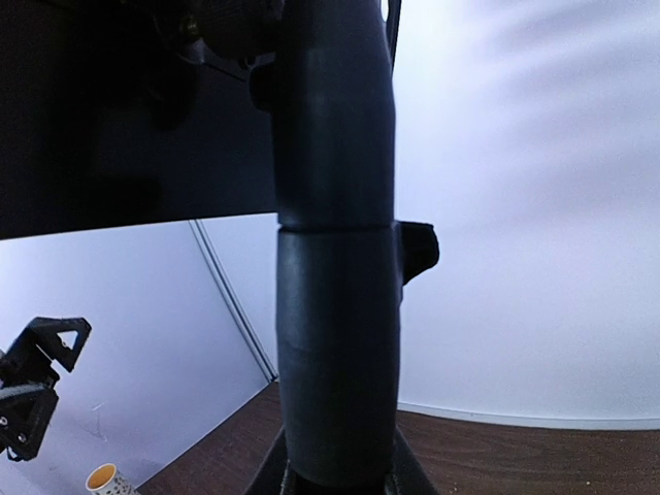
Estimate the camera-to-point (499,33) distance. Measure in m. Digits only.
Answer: 0.336
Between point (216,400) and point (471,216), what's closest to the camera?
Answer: point (471,216)
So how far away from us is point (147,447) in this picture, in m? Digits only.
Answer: 0.715
